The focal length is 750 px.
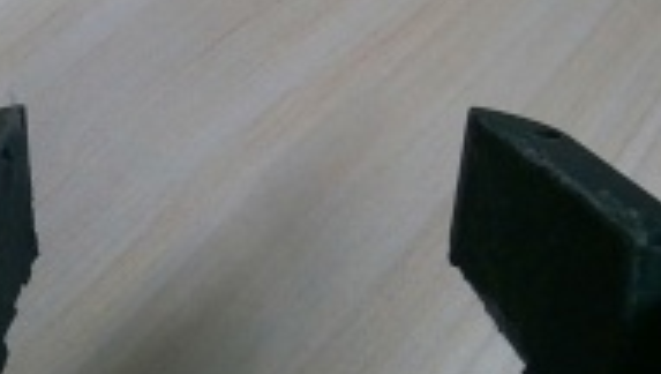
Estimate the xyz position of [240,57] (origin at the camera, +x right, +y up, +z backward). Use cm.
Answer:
(-2.0, 2.8, -16.2)

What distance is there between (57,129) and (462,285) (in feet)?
0.28

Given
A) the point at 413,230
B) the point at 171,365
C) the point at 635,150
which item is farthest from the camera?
the point at 635,150

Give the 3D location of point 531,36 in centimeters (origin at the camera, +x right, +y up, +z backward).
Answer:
(4.6, 3.6, -18.5)

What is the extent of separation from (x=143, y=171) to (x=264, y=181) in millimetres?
25

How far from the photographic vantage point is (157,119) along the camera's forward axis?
152mm

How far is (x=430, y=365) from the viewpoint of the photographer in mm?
150

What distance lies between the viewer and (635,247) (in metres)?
0.08

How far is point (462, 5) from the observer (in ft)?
0.60

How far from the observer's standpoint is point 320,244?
15.3 centimetres

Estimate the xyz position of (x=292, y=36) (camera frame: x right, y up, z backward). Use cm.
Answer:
(-0.9, 3.4, -16.7)

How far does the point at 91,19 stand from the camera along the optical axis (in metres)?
0.15

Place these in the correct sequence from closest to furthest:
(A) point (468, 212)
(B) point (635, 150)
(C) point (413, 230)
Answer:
(A) point (468, 212) → (C) point (413, 230) → (B) point (635, 150)

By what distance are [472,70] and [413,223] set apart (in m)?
0.04

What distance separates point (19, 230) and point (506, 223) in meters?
0.06

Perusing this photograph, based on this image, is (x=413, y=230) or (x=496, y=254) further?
(x=413, y=230)

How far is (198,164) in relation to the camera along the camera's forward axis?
5.94 inches

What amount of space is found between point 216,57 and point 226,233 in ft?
0.13

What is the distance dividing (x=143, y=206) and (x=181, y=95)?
0.085 ft

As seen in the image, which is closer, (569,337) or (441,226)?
(569,337)

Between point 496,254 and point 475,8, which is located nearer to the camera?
point 496,254

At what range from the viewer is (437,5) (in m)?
0.18

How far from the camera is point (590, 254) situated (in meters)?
0.08
